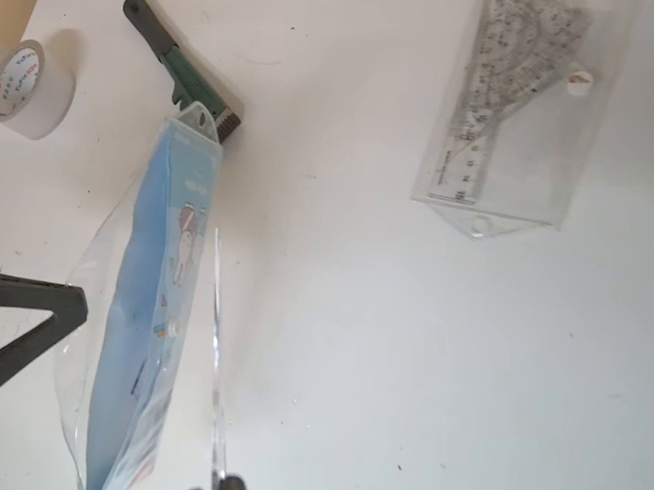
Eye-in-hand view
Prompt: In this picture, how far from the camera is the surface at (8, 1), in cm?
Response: It's about 59.3 centimetres away.

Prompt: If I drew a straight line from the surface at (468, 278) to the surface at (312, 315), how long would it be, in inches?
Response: Approximately 4.0 inches.

